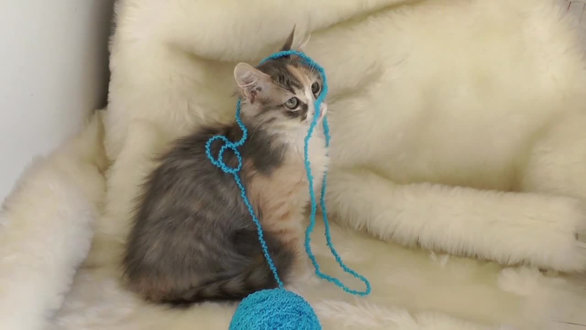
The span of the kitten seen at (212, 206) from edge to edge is 16.4 cm.
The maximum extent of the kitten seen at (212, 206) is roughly 25.2 cm.
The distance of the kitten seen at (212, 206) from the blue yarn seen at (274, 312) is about 14.2 cm.
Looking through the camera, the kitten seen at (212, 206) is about 62.1 cm away.
